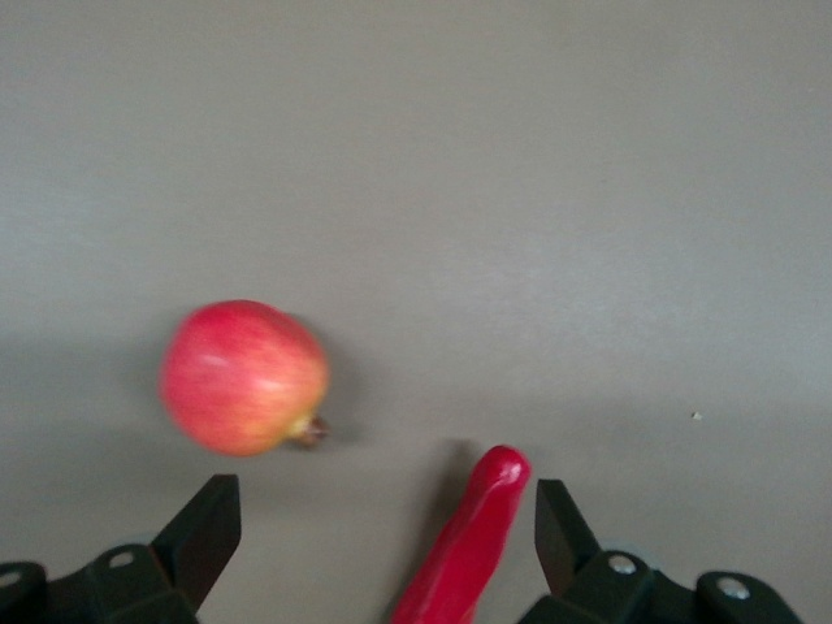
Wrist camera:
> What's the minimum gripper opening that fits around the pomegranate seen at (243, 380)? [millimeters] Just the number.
77
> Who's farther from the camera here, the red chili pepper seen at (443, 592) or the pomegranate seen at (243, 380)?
red chili pepper
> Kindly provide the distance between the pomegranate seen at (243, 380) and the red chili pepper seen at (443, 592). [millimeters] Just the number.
152
